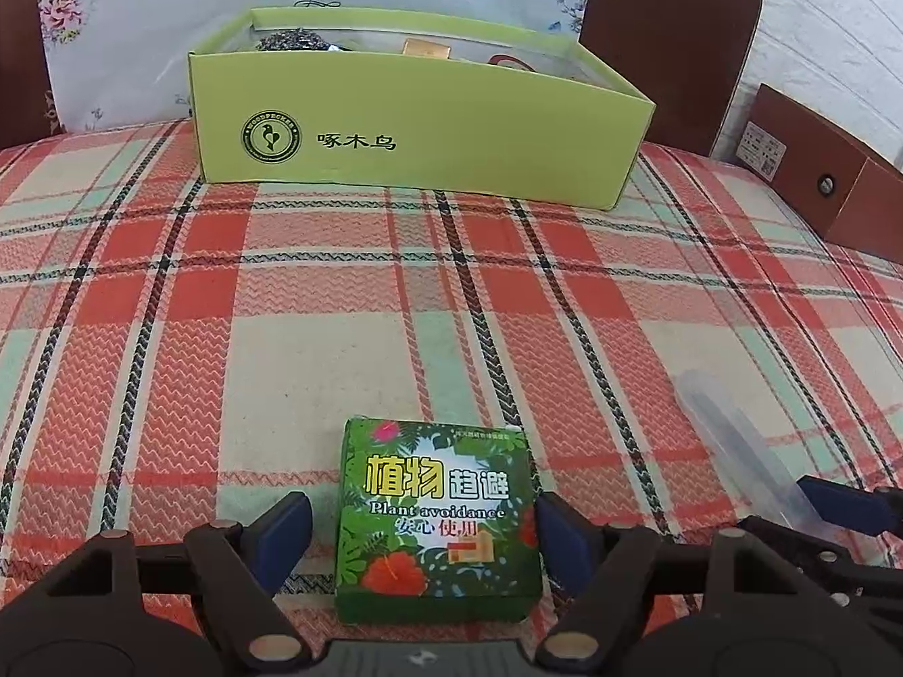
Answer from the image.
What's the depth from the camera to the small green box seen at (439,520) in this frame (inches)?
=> 5.3
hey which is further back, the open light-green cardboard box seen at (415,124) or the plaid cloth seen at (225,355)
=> open light-green cardboard box
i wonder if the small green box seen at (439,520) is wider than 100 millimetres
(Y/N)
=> N
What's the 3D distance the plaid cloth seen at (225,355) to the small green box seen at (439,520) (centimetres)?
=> 11.9
